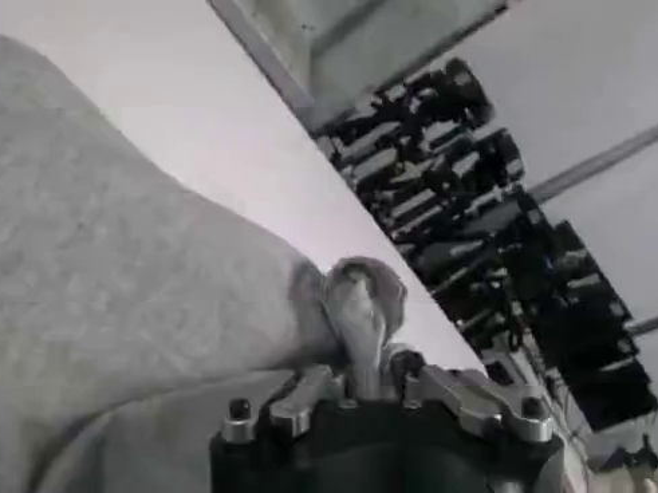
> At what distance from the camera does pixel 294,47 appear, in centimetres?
Approx. 105 centimetres
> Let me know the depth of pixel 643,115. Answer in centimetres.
Approx. 167 centimetres
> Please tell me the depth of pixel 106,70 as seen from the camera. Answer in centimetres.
Approx. 27 centimetres
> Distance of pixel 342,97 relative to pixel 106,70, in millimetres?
Approx. 654 millimetres
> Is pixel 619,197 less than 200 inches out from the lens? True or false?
True
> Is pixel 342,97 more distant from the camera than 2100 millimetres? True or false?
False
